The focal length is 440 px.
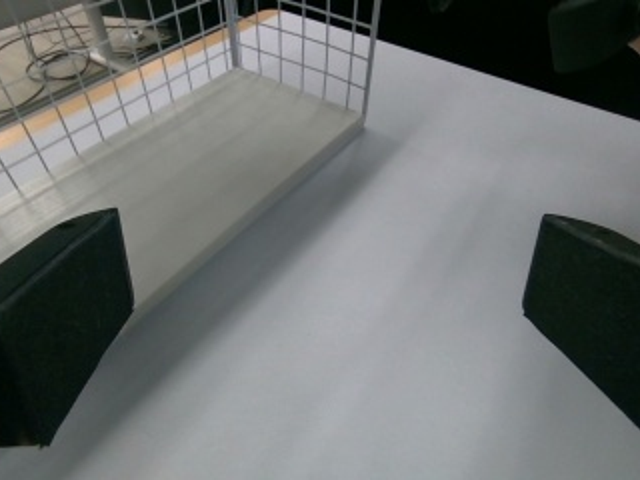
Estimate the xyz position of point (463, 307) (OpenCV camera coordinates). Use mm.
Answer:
(88, 41, 273)

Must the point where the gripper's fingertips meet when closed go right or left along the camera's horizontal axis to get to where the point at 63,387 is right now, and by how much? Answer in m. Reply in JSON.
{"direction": "left", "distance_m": 0.045}

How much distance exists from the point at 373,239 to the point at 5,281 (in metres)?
0.259

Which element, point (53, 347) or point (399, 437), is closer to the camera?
point (53, 347)

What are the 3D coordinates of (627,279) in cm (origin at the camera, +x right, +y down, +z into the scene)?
(4.4, 0.6, 6.4)

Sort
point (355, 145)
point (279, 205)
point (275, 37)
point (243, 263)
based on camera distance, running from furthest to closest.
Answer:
point (275, 37)
point (355, 145)
point (279, 205)
point (243, 263)

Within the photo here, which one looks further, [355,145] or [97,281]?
[355,145]

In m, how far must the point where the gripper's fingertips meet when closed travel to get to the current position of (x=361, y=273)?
0.177

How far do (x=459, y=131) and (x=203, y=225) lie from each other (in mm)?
251

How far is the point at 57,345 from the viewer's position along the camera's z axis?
6.6cm

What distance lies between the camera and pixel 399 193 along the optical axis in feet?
1.118

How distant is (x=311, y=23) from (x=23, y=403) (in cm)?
57.2

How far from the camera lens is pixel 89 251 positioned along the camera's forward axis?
77 mm

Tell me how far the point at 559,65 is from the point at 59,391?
16.9cm

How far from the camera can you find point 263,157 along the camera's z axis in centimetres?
34.0

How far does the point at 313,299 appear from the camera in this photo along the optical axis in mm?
270

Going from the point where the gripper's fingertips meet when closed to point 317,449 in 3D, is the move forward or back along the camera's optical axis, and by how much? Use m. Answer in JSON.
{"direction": "forward", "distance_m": 0.099}

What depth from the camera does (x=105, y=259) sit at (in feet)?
0.267

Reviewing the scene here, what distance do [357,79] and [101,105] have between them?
256mm

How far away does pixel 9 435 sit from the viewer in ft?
0.191

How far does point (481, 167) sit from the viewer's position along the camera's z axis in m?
0.367

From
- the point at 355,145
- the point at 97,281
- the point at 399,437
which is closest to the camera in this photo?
the point at 97,281

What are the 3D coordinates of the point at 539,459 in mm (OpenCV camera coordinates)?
(106, 106, 215)

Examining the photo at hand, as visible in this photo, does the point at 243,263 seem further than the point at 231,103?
No

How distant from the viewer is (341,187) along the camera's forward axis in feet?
1.123

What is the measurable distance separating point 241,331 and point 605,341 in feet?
0.684

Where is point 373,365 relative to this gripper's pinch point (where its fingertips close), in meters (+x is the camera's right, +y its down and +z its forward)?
(0.025, 0.067, 0.131)
